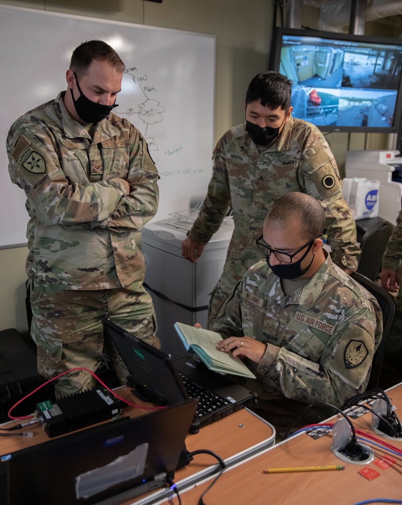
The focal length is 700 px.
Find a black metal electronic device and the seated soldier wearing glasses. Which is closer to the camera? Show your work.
Black metal electronic device: pixel (78, 411), depth ≈ 168.4 cm
Seated soldier wearing glasses: pixel (300, 319), depth ≈ 193.9 cm
Depths: 168.4 < 193.9
Closer to the camera: black metal electronic device
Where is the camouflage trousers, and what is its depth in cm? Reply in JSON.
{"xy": [84, 330], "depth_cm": 228.7}
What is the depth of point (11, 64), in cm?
287.7
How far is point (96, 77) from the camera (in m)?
2.139
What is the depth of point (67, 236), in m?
2.200
